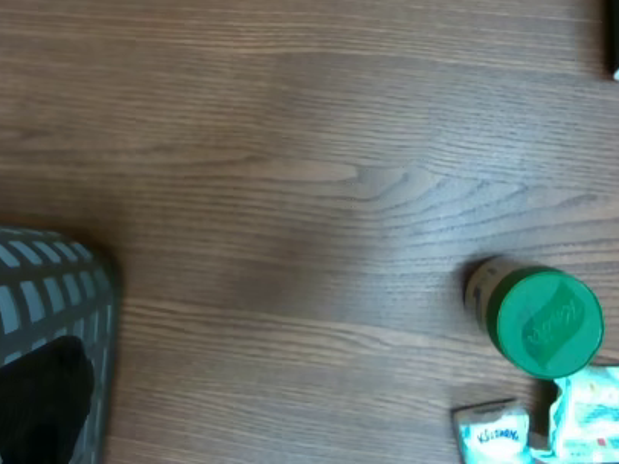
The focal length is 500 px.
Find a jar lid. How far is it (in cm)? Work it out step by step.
Pixel: (549, 319)
Edge pixels: (507, 291), (592, 357)
Span in the image = sqrt((592 - 507)^2 + (357 - 291)^2) = 108 px
Actual span: about 6.5 cm
Distance = focal length * actual span / span in the image = 500 * 6.5 / 108 = 30.1 cm
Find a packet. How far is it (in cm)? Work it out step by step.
Pixel: (491, 423)
Edge pixels: (457, 436), (527, 431)
Span in the image = sqrt((527 - 457)^2 + (436 - 431)^2) = 70 px
Actual span: about 5.0 cm
Distance = focal length * actual span / span in the image = 500 * 5.0 / 70 = 35.7 cm
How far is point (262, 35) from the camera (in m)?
0.392
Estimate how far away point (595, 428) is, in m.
0.345
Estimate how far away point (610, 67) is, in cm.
38.2
